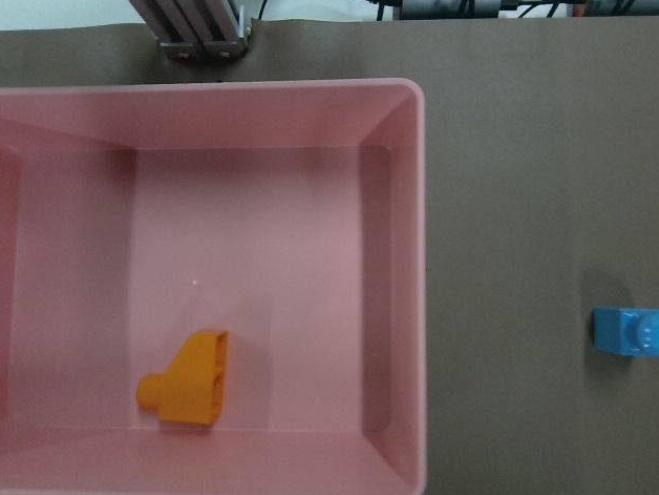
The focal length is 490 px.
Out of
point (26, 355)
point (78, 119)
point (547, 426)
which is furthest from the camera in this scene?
point (26, 355)

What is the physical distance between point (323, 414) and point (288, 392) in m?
0.03

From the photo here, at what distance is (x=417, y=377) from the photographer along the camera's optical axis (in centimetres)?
27.2

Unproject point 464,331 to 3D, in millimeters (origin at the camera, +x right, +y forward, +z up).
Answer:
(102, 367, -64)

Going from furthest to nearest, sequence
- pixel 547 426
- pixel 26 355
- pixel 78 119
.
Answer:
1. pixel 26 355
2. pixel 547 426
3. pixel 78 119

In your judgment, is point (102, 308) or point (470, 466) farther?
point (102, 308)

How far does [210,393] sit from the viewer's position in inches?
13.46

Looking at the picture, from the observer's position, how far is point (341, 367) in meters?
0.37

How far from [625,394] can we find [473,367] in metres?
0.11

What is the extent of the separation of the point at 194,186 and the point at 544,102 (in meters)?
0.28

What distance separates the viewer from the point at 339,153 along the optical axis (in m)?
0.38

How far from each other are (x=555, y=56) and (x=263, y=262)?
0.28m

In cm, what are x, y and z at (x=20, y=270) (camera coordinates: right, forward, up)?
(-24.7, 38.9, -1.8)

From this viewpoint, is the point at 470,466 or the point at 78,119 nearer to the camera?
the point at 78,119

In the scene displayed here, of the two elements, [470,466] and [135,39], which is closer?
[470,466]

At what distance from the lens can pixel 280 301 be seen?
0.38 m

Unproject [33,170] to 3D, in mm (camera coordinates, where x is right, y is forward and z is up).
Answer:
(-242, 396, 63)

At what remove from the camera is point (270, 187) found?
1.261 ft

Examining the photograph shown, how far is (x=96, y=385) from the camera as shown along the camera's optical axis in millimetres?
378

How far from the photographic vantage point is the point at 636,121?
37.3 cm

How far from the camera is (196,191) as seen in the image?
387 mm

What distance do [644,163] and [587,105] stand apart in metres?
0.06

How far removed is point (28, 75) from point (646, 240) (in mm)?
513
